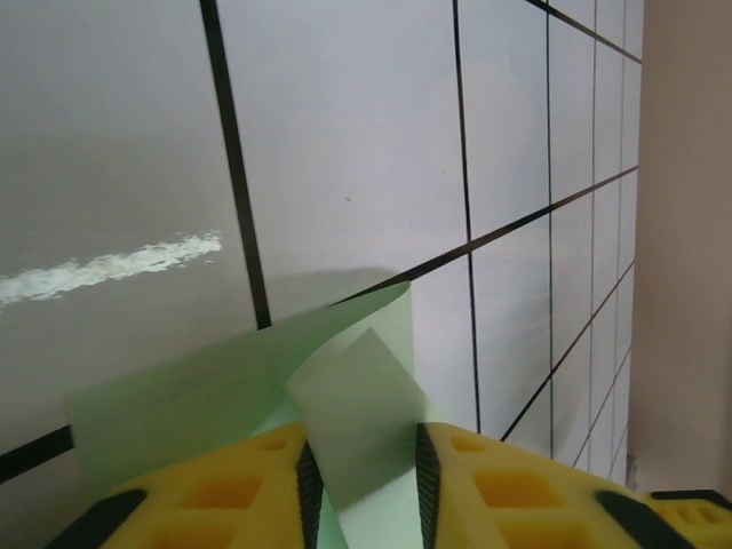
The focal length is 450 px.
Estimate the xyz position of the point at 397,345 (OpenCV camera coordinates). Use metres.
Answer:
(0.010, 0.021, 0.141)

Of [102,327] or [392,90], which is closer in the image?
[102,327]

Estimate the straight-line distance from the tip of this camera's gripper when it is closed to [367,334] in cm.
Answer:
2.9

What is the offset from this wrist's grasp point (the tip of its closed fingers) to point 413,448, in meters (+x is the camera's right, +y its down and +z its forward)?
(0.009, 0.003, 0.003)

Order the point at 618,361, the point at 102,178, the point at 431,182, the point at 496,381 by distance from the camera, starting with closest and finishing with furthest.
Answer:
the point at 102,178 → the point at 431,182 → the point at 496,381 → the point at 618,361

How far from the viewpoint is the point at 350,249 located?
0.119 metres

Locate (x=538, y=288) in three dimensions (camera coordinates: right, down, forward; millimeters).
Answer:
(93, 6, 241)

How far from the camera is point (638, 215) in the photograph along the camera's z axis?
54.4 centimetres

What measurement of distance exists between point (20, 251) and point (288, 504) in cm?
5.2

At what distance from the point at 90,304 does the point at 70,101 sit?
31mm

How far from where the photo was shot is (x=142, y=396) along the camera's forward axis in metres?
0.079

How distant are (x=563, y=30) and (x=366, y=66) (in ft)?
0.600

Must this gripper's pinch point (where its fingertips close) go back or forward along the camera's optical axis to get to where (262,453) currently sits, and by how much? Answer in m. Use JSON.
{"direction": "back", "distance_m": 0.019}

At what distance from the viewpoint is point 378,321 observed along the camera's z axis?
0.131 metres

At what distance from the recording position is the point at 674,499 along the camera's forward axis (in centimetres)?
23.0

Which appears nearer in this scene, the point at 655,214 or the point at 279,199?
the point at 279,199

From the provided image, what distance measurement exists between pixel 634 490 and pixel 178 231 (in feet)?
2.462

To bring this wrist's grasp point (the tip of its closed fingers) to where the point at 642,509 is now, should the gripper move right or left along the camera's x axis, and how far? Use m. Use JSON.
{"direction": "right", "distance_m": 0.035}

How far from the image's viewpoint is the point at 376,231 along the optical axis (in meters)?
0.128

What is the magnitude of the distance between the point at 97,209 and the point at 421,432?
6.8 cm

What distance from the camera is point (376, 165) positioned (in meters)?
0.126

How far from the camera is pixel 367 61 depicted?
119 millimetres

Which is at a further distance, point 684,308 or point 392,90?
point 684,308

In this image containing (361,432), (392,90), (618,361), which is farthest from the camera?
(618,361)

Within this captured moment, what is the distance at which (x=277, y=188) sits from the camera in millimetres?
99

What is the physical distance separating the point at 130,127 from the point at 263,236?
0.033 meters

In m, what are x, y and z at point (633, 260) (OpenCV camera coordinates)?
(0.289, -0.018, 0.482)
